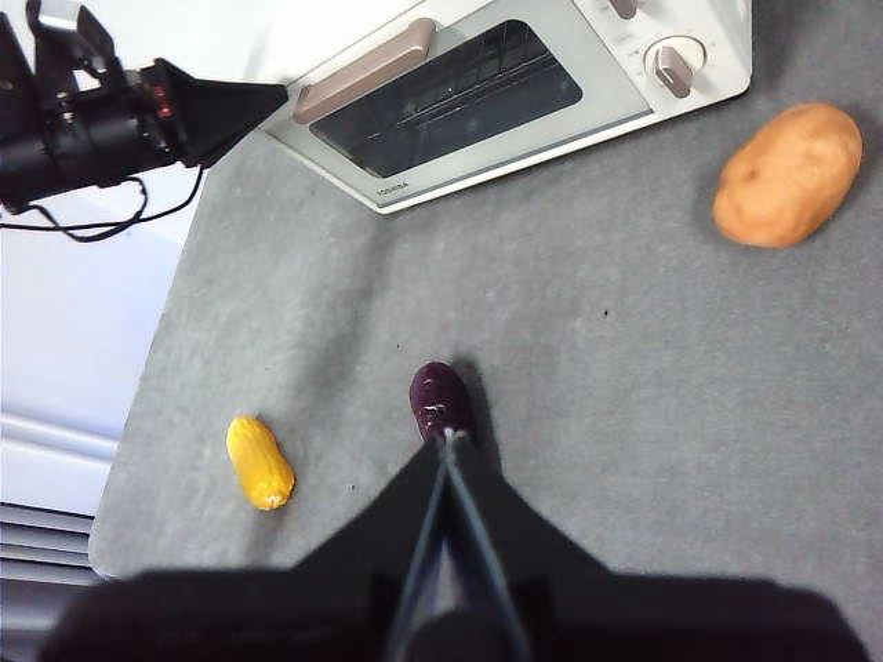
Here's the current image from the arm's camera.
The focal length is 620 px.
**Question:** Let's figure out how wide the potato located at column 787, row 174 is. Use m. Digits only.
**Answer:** 0.065

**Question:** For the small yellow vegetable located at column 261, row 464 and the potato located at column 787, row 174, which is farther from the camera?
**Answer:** small yellow vegetable

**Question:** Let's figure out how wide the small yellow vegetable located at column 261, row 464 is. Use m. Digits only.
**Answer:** 0.047

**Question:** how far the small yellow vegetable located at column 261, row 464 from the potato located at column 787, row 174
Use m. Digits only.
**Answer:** 0.505

